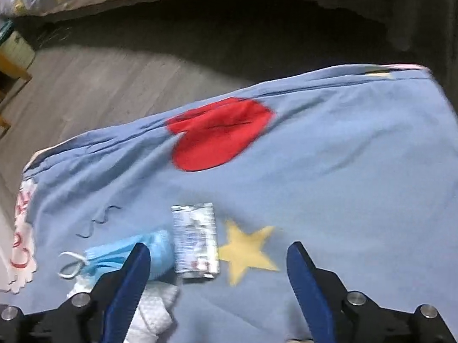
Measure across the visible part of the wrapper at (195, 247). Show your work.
Physical size: about 5.7 cm
Opposite edges: (192, 205), (198, 278)
Apparent size = sqrt((198 - 192)^2 + (278 - 205)^2) = 73 px
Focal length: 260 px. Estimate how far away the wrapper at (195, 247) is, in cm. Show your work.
Depth = focal length * physical size / apparent size = 260 * 5.7 / 73 = 20.3 cm
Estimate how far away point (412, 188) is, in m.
0.157
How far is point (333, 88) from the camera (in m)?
0.197
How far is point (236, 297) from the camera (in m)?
0.178
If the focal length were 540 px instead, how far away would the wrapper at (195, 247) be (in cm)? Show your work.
Depth = focal length * physical size / apparent size = 540 * 5.7 / 73 = 42.2 cm
